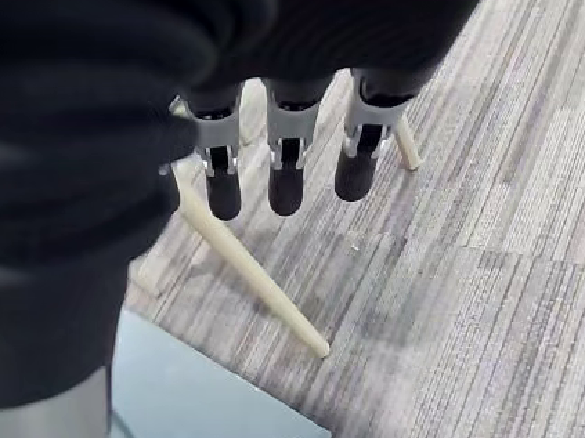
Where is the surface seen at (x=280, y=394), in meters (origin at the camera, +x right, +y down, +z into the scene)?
(-0.016, 0.249, 0.602)

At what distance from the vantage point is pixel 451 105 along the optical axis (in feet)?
2.698

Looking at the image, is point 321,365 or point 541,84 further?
point 541,84

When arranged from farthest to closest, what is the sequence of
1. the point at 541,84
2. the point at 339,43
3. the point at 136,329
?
the point at 541,84
the point at 136,329
the point at 339,43

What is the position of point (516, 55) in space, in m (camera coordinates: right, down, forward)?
(0.358, -0.261, 0.836)

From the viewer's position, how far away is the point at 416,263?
0.659 meters

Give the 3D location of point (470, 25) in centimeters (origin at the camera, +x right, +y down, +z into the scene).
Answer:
(31.6, -34.8, 92.7)

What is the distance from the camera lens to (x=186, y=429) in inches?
12.84

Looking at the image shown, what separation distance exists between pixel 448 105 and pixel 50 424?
84.7 centimetres

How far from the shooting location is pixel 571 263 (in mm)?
590

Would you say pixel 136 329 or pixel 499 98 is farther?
pixel 499 98

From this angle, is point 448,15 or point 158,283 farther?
point 158,283

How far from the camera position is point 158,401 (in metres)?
0.311

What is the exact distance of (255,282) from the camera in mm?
479

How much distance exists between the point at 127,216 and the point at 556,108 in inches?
31.60

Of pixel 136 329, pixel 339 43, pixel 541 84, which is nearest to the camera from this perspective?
pixel 339 43

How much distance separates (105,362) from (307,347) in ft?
1.947

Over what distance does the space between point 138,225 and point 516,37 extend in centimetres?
94.0

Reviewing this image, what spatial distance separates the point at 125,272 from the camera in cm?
6.3

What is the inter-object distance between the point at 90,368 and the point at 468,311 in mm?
593

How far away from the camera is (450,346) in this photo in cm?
57.2

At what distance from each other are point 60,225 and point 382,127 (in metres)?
0.123

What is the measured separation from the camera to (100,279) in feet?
0.191
